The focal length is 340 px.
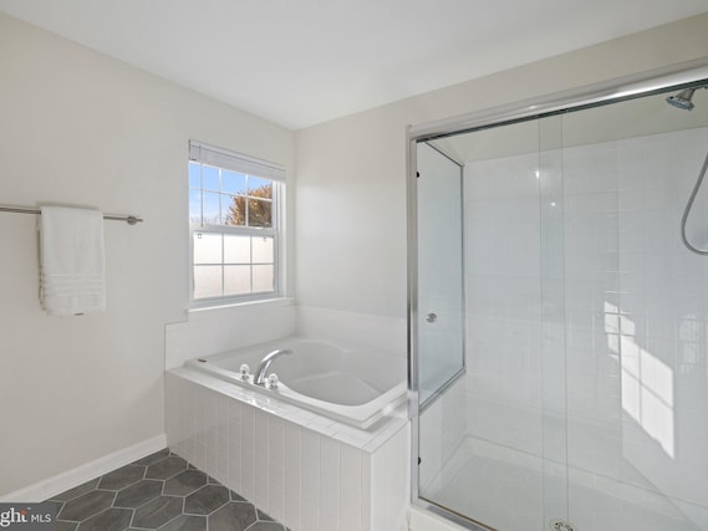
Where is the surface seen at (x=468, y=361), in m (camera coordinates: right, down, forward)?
(0.72, 0.60, 2.12)

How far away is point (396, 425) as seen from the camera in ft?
5.06

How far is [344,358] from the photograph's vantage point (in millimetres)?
2666

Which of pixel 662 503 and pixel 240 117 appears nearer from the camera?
pixel 662 503

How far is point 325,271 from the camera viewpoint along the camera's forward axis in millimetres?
2992

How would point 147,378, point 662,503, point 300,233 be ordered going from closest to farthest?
point 662,503
point 147,378
point 300,233

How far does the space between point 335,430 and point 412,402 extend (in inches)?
15.8

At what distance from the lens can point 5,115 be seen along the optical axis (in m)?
1.71

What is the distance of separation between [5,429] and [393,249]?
91.3 inches

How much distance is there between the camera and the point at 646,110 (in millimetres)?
1401

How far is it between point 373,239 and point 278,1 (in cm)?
157

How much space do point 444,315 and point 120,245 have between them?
1952mm

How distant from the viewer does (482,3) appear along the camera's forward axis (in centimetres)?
157

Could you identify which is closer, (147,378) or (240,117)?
(147,378)

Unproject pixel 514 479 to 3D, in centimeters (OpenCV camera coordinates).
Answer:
(84, 111, 175)

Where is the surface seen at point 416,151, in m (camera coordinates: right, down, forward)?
(0.31, -0.56, 1.68)

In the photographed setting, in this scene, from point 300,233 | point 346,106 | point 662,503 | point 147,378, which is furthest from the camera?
point 300,233

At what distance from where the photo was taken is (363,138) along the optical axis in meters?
2.72

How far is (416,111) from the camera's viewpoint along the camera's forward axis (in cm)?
244

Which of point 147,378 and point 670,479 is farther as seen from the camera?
point 147,378

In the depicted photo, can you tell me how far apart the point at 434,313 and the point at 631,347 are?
99 cm

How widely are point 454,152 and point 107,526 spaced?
8.18 feet

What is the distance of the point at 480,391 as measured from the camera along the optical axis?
211 cm
